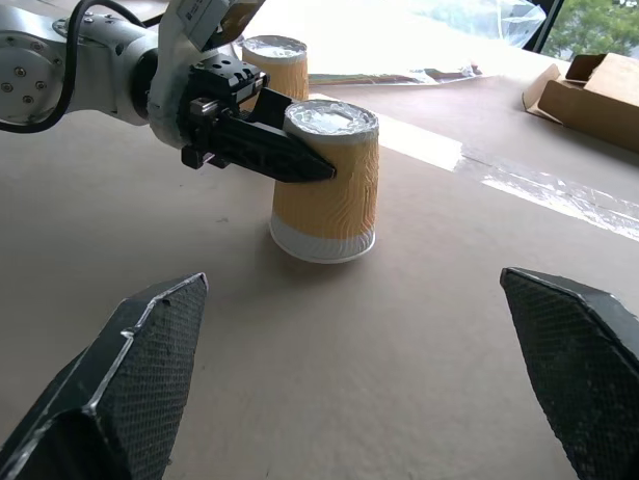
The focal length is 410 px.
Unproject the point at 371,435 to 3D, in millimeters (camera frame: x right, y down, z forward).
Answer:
(25, 94, 195)

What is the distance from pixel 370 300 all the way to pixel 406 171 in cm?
15.7

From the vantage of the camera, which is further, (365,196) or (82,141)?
(82,141)

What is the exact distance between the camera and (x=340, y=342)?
0.761 ft

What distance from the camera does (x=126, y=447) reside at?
0.203 ft

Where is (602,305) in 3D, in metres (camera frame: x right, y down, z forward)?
(0.050, 0.012, 0.071)

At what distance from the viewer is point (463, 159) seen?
1.287 feet

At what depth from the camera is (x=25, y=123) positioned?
0.255m

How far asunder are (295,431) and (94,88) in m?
0.234

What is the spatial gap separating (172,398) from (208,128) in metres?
0.181

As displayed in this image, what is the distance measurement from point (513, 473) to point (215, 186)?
0.883ft

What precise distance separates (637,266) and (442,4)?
1.502 feet

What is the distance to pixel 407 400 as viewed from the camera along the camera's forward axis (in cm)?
21.0

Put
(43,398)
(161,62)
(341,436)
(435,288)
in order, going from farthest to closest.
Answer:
(435,288) > (161,62) > (341,436) > (43,398)

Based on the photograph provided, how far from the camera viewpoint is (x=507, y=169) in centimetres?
38.6

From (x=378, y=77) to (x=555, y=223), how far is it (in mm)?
280

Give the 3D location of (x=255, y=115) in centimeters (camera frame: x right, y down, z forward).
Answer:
(-4.4, -8.6, 28.3)

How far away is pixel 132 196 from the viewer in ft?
1.021

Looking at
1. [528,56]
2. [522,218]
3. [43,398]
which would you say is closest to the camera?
[43,398]

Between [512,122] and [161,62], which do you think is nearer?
[161,62]

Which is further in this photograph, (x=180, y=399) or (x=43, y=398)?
(x=180, y=399)

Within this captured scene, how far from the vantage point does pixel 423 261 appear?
28.6cm

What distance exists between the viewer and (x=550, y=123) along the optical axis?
1.554 ft
